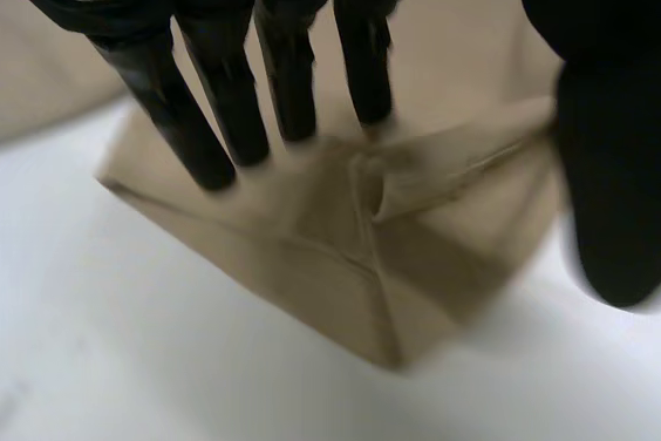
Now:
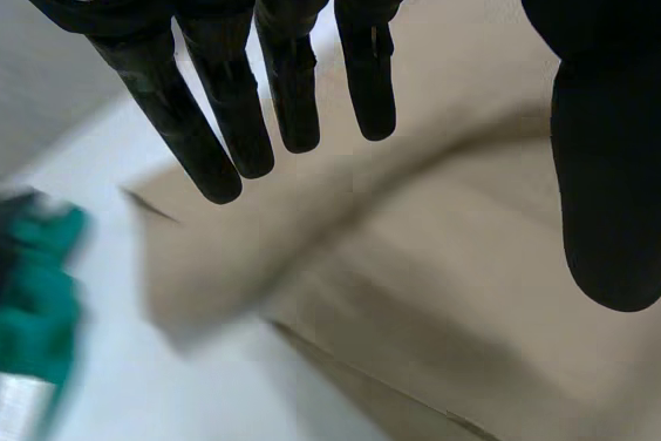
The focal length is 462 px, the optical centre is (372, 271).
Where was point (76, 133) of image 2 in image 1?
out of view
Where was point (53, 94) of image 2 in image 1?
out of view
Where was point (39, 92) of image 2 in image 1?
out of view
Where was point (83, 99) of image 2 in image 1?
out of view
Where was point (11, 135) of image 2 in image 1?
out of view
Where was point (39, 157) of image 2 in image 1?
out of view
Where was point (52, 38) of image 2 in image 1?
out of view
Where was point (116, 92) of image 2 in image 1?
out of view
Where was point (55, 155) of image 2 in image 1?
out of view
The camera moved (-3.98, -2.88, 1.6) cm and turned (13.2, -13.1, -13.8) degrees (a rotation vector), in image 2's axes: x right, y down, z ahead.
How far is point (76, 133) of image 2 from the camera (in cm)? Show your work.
Same point in image 1: out of view, so can't triangulate
Depth by eye ≈ 63.0 cm
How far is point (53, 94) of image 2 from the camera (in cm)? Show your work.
Same point in image 1: out of view, so can't triangulate
Depth by eye ≈ 59.6 cm
